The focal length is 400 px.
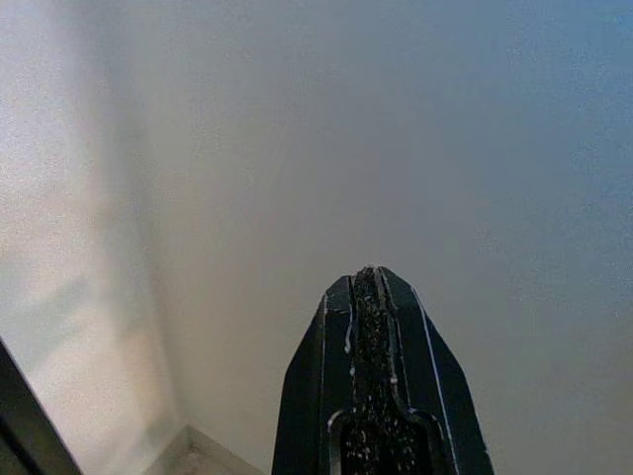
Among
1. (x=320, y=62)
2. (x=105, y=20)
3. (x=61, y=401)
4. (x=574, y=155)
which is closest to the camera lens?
(x=574, y=155)

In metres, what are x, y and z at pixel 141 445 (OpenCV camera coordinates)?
(-0.332, 0.379, 0.757)

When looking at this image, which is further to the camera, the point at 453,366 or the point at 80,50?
the point at 80,50

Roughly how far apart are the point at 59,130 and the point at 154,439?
2.037 ft

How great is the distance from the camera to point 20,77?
1.187 ft

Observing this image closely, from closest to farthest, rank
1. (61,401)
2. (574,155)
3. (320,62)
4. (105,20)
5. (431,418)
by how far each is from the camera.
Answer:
1. (431,418)
2. (574,155)
3. (320,62)
4. (105,20)
5. (61,401)

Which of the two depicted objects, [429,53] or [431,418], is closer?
[431,418]

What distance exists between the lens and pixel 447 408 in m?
0.066

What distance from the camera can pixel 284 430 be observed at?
0.227ft

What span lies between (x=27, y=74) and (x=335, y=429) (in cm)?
44.1

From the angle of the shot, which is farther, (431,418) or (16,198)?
(16,198)

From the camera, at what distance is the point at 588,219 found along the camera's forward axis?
0.274 metres

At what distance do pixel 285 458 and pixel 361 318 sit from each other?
0.100ft

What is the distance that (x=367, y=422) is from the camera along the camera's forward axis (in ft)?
0.218

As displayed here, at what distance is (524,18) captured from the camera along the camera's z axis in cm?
23.6

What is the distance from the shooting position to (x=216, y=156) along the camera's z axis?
419 mm

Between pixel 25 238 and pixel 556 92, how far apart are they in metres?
0.493

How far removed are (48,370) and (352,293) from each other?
22.44 inches

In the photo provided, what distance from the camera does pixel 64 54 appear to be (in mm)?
383

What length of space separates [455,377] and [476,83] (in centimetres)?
24.6

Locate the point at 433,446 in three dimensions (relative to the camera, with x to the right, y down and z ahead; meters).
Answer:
(0.017, 0.031, 0.062)

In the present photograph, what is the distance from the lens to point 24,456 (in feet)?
1.676

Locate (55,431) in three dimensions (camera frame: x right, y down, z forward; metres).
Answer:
(-0.354, 0.253, 0.545)
